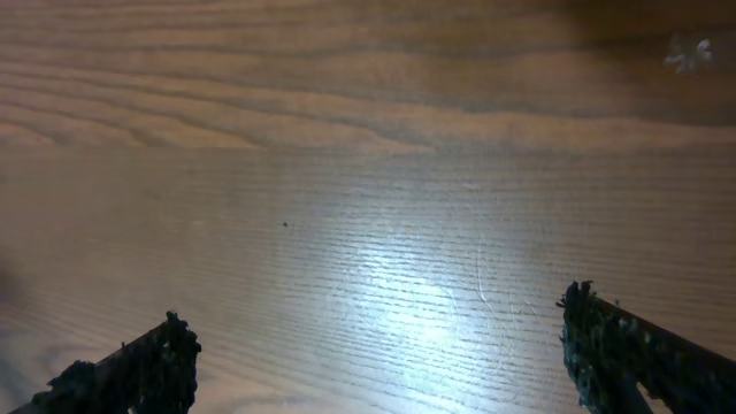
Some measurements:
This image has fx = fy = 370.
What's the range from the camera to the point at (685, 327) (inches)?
7 inches

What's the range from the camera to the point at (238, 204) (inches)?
10 inches

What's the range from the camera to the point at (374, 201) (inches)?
8 inches

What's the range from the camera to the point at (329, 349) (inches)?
10 inches

